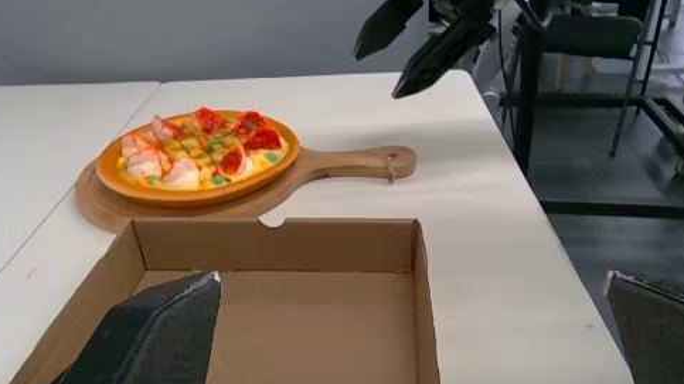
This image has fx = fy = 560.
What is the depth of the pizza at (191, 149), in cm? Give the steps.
True size ≈ 13.8 cm
Edges: (121, 156), (284, 141)
Size in the image = √((284 - 121)² + (156 - 141)²) = 164 px
Depth = focal length × true size / size in the image = 560 × 13.8 / 164 = 47.1 cm
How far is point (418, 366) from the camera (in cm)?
30.9
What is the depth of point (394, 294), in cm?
36.3
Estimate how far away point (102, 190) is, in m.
0.474
